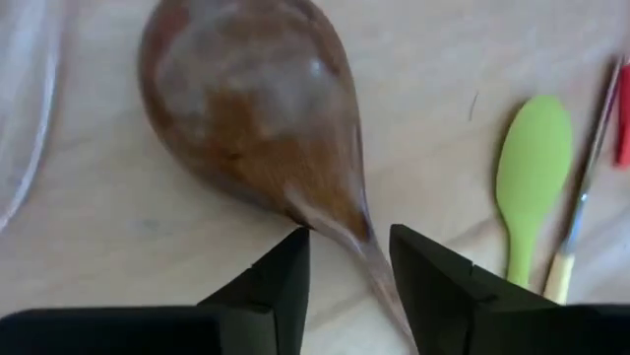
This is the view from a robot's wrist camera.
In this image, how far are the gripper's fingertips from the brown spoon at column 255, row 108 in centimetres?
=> around 5.2 cm
